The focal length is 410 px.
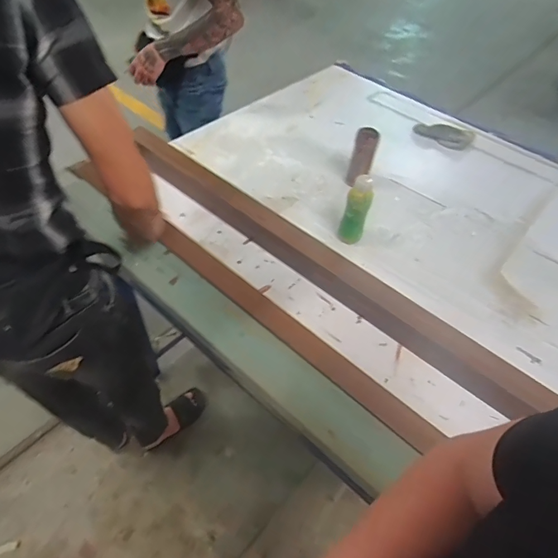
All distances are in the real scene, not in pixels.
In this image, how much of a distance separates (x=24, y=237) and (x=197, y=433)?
1.024m

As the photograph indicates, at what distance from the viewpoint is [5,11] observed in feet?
1.486

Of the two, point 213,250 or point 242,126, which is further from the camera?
point 242,126

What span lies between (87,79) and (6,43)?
0.095 meters

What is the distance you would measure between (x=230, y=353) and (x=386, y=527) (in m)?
0.444

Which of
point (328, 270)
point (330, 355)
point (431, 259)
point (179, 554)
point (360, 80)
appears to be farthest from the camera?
point (360, 80)

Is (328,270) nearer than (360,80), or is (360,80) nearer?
(328,270)

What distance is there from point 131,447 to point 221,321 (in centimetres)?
82.6

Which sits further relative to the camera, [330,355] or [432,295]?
[432,295]

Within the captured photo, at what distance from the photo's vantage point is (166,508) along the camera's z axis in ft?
4.311

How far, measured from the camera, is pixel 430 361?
0.818 meters

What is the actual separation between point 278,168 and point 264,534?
1.144 metres

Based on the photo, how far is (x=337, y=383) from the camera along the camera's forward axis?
0.762 metres

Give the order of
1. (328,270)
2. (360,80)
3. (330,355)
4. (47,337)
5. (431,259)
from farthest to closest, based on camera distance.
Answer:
(360,80), (431,259), (328,270), (330,355), (47,337)

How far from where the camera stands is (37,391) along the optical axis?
964 mm

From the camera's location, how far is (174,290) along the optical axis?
0.863 m

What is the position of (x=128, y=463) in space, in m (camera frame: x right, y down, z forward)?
(-0.502, 0.616, 1.367)

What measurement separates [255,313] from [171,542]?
35.62 inches

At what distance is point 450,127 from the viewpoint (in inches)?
52.56

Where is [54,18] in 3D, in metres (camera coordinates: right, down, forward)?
(-0.269, -0.311, 0.490)

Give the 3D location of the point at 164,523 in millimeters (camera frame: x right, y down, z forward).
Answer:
(-362, 773, 1294)

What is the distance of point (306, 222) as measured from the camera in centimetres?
106.0

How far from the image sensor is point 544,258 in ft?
3.406
